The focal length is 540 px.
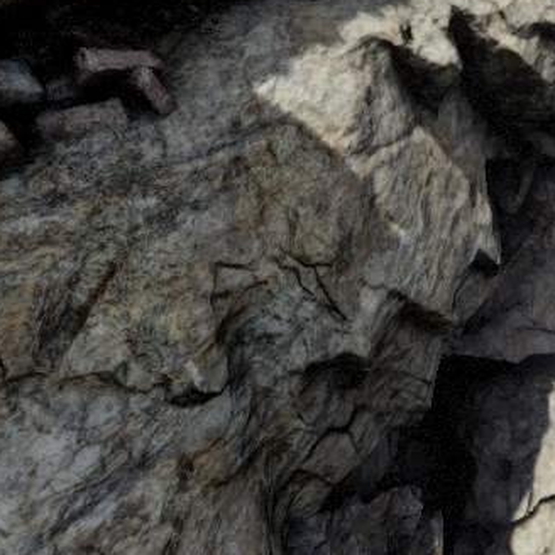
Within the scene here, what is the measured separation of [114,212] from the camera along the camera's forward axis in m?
4.11

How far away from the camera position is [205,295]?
4.18 metres

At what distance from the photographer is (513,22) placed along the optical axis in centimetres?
655

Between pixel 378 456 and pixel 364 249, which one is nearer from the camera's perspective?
pixel 364 249

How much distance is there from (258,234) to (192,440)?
1.68 m

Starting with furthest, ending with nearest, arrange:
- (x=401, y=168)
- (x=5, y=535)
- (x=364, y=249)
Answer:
1. (x=401, y=168)
2. (x=364, y=249)
3. (x=5, y=535)

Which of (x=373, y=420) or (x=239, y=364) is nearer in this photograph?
(x=239, y=364)

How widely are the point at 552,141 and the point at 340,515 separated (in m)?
6.88

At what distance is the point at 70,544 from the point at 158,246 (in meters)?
2.01

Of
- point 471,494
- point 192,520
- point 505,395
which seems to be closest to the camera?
point 192,520

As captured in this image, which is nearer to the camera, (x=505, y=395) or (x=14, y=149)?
(x=14, y=149)

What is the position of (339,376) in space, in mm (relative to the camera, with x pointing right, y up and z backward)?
(617, -949, -5174)

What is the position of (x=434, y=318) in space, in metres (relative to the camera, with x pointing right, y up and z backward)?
(1.80, -0.47, -6.00)

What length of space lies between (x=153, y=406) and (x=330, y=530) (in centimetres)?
266

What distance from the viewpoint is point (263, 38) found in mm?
5112

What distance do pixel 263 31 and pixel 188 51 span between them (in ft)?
2.53

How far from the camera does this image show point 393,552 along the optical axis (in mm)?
6208

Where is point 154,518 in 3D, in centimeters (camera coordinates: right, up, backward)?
(-81, -164, -383)

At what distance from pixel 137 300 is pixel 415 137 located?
3633mm

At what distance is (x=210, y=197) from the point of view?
4.45m

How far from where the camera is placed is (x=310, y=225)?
15.3 ft

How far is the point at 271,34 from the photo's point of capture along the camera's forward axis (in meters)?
5.16

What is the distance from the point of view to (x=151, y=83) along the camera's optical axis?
14.3ft
